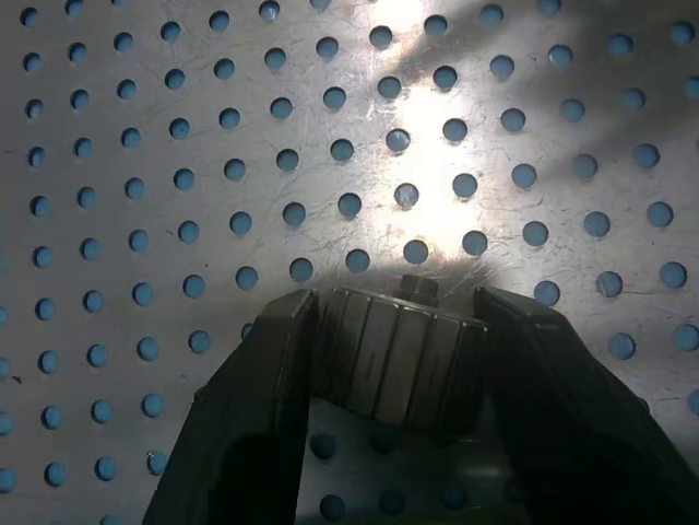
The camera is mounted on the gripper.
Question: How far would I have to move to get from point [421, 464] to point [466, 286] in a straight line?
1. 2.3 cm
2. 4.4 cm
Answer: 2

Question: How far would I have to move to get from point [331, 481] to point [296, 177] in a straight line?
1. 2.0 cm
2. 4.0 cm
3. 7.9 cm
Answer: 3

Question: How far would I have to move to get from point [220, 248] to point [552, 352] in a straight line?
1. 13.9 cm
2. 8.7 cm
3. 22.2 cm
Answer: 2

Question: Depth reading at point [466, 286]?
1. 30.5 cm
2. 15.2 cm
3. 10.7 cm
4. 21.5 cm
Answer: 3

